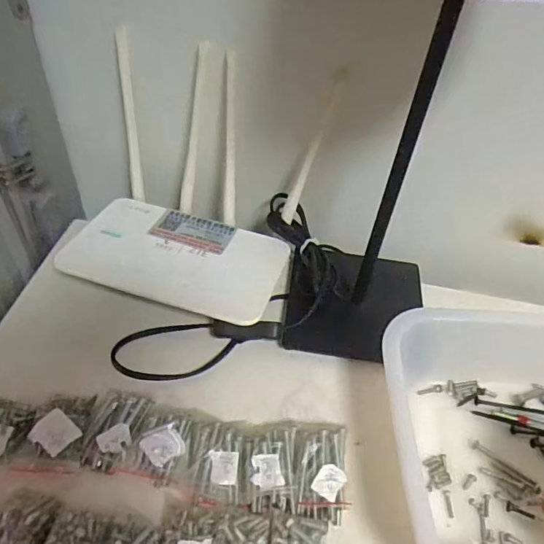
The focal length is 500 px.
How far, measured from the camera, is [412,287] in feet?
1.625

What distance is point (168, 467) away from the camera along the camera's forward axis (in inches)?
14.10

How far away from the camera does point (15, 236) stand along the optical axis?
457 millimetres

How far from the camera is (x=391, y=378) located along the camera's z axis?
1.168ft

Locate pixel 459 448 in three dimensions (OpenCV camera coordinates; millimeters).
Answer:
(147, 138, 390)

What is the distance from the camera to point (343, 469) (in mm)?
366

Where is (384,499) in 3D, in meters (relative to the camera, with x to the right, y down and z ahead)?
(0.083, 0.167, 0.365)

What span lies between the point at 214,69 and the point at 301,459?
0.343 m

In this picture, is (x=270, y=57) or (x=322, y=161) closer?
(x=270, y=57)

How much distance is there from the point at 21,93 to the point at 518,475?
512mm

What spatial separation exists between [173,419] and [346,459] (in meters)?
0.134

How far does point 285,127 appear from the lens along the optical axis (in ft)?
1.687

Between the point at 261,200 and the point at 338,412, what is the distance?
246 mm

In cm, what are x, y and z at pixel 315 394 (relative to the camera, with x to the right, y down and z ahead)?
(3.7, 10.3, 41.9)

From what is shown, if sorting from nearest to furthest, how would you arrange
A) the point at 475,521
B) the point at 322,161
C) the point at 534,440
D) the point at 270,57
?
the point at 475,521 < the point at 534,440 < the point at 270,57 < the point at 322,161

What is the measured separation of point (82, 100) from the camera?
518 millimetres

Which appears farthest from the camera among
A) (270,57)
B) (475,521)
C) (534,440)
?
(270,57)

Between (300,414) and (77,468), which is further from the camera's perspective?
(300,414)

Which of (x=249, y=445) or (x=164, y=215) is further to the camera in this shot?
(x=164, y=215)

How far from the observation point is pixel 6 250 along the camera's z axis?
445mm

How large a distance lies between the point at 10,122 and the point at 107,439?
0.901 ft

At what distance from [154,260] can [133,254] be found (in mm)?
22

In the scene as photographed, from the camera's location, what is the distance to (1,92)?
16.04 inches
